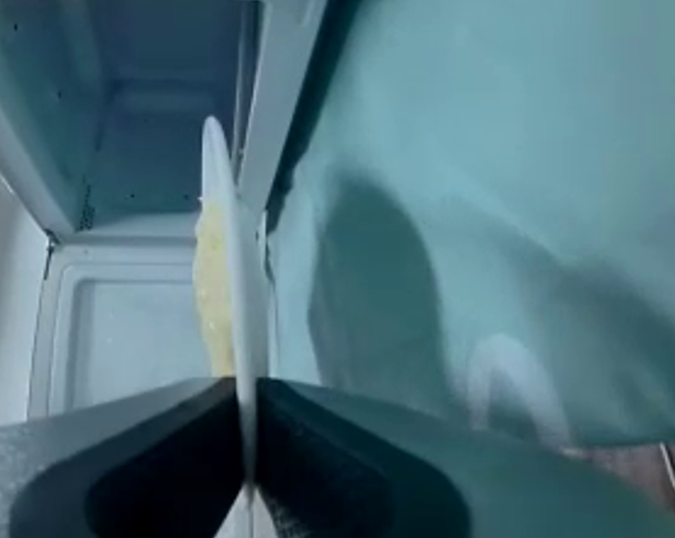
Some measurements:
range to pixel (461,118) = 10.6 cm
camera range to pixel (530,157) = 8.6 cm
Distance (pixel (84,178), pixel (461,118)) = 40.3 cm
pixel (137,6) to pixel (376,25) straight line = 36.6 cm
pixel (376,25) depth (from camera) = 14.4 cm
point-to-point distance pixel (152,52)–pixel (530,157) = 49.9 cm
pixel (325,234) distance to camera = 22.5 cm
